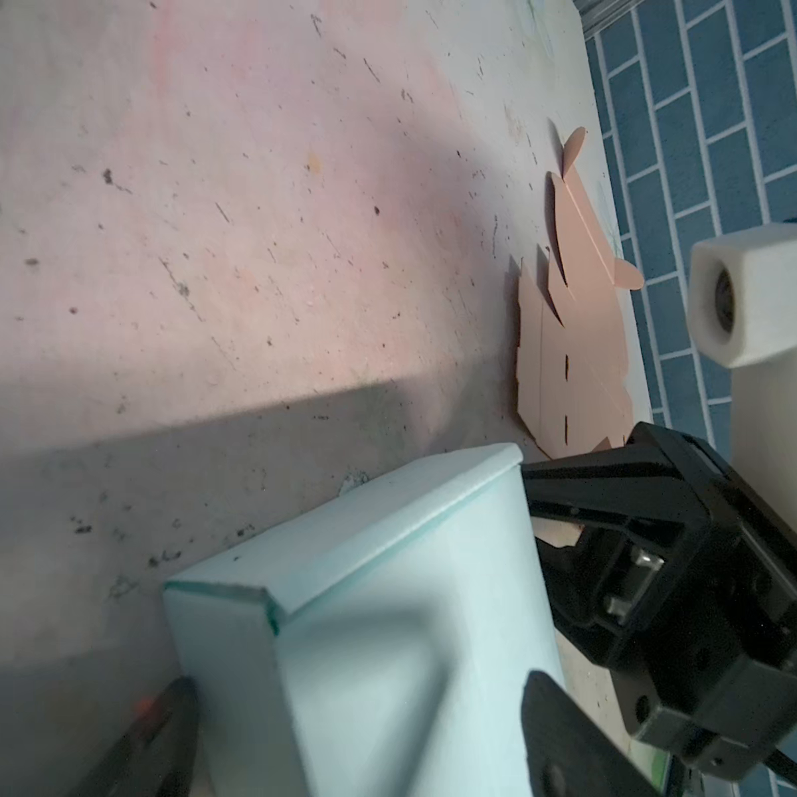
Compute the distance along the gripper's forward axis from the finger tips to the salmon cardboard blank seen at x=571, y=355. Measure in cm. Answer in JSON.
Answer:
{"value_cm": 25.9}
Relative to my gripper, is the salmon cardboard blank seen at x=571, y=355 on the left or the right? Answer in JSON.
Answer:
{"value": "right"}
